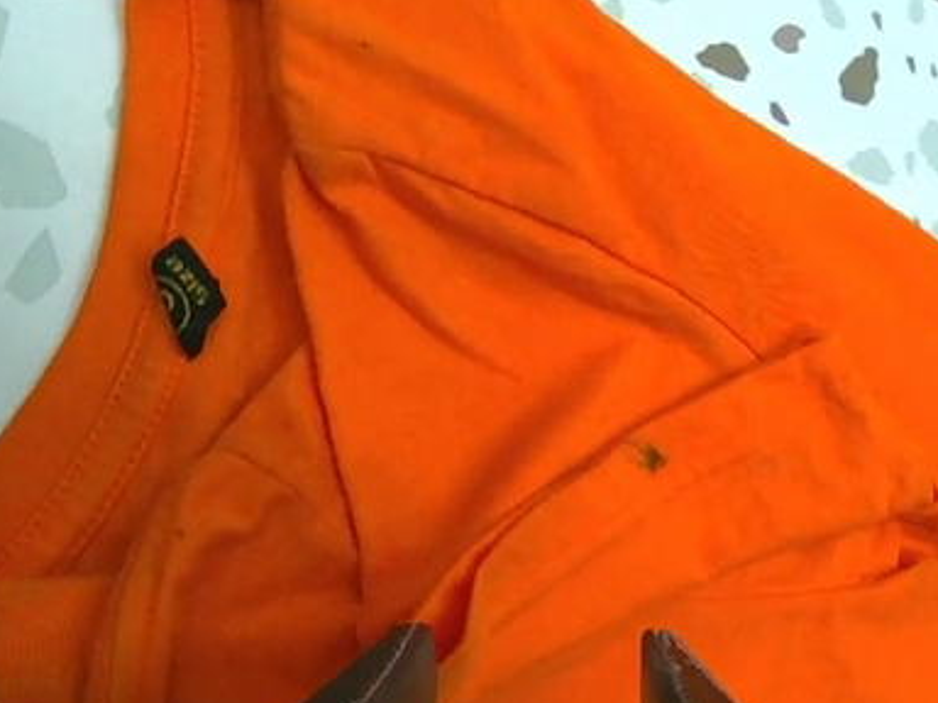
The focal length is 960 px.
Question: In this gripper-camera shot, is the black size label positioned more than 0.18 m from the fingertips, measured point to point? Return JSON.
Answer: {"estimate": false}

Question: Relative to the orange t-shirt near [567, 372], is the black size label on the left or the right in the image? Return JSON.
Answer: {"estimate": "left"}

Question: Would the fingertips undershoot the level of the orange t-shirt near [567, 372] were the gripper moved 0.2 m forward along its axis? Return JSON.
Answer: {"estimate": false}

